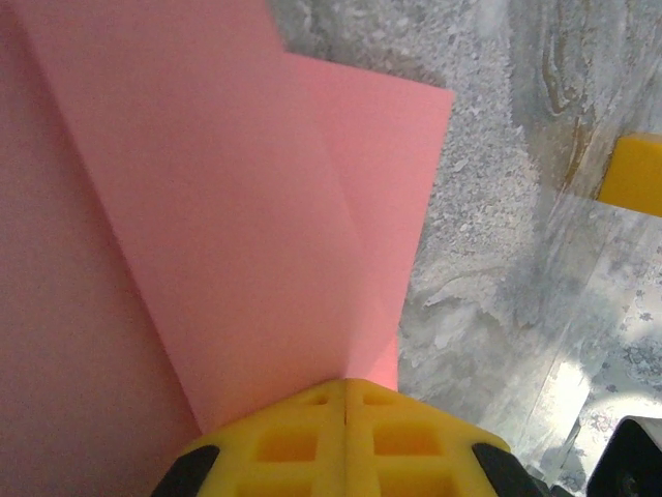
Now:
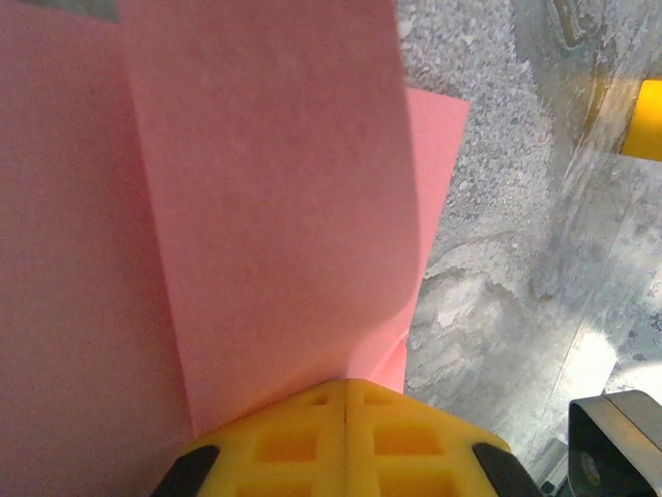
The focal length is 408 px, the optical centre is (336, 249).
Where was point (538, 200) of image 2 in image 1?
[524, 240]
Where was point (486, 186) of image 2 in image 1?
[482, 228]
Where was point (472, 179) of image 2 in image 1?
[471, 222]
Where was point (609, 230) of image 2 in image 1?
[586, 267]
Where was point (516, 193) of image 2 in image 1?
[506, 233]
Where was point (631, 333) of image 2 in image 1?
[604, 365]
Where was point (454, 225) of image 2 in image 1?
[454, 260]
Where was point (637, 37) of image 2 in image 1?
[613, 103]
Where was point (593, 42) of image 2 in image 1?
[575, 109]
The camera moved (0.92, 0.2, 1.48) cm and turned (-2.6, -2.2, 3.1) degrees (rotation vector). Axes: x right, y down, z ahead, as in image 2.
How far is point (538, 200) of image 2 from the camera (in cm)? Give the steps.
In image 1: (524, 240)
Lens distortion: small
Corrected for the turn = (524, 240) rotated by (2.6, 2.2, -3.1) degrees = (543, 210)
Parallax in y = 210 - 200 = 10 px
Pixels from centre = 210 - 249 = -39 px
Depth = (focal length * move down - pixels from centre * move ahead) / parallax = (408 * 0.2 - (-39) * 1.48) / 10 = (81.6 - (-57.72)) / 10 = 139.32 / 10 = 13.9 cm
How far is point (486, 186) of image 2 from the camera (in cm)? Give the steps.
In image 1: (482, 228)
Lens distortion: small
Corrected for the turn = (482, 228) rotated by (2.6, 2.2, -3.1) degrees = (499, 200)
Parallax in y = 200 - 186 = 14 px
Pixels from centre = 200 - 249 = -49 px
Depth = (focal length * move down - pixels from centre * move ahead) / parallax = (408 * 0.2 - (-49) * 1.48) / 14 = (81.6 - (-72.52)) / 14 = 154.12 / 14 = 11.0 cm
